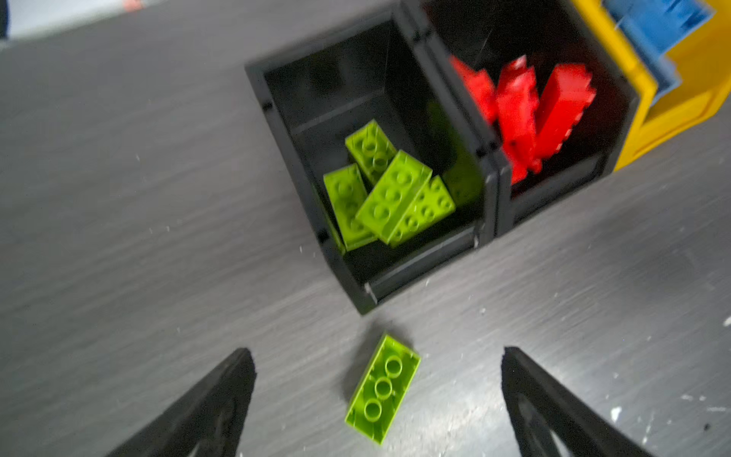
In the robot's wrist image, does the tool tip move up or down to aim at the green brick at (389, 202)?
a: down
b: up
b
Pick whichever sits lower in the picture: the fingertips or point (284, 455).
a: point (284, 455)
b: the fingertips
a
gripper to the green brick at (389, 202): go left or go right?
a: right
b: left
a
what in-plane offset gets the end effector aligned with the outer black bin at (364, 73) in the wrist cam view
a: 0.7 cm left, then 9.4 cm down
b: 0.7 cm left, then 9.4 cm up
b
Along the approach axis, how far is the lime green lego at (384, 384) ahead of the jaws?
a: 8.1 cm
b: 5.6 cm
b
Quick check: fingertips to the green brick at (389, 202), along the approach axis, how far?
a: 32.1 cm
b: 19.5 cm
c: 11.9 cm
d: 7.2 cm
c
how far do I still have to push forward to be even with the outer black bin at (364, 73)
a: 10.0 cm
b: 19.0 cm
b
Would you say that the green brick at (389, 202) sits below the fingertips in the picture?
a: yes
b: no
b
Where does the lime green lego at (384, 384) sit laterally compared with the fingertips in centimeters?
0.9 cm right
